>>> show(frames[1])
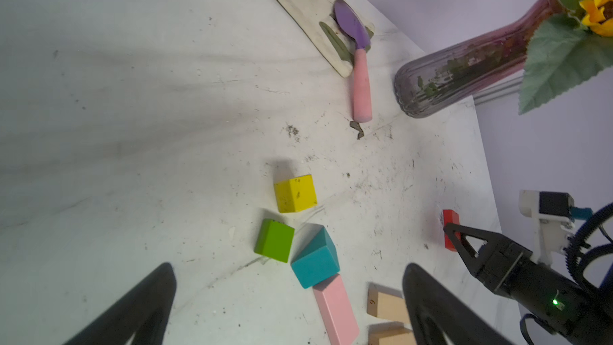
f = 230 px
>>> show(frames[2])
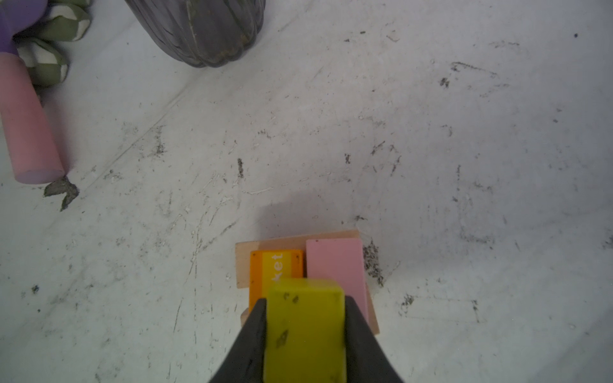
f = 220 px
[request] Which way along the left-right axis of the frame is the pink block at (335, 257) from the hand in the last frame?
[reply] right
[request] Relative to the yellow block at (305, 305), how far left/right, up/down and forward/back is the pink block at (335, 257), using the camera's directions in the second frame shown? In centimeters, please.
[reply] 1.6 right; 0.6 up; 3.2 forward
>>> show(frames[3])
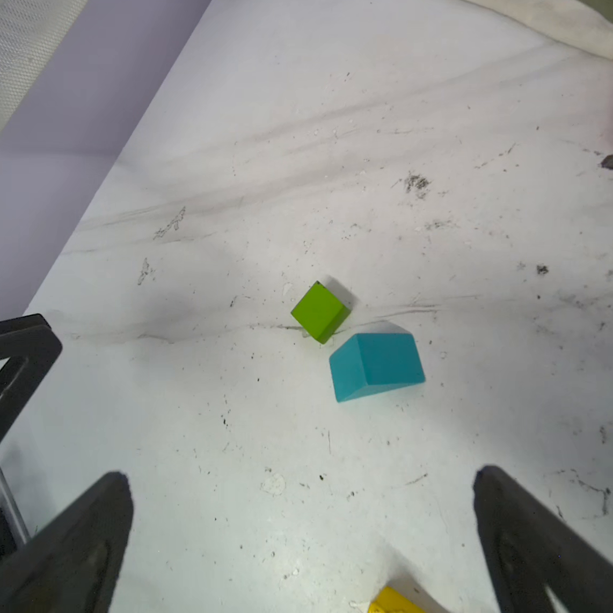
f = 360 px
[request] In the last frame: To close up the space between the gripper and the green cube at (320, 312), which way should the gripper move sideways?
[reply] right
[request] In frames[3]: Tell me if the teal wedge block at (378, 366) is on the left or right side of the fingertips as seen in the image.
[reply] right
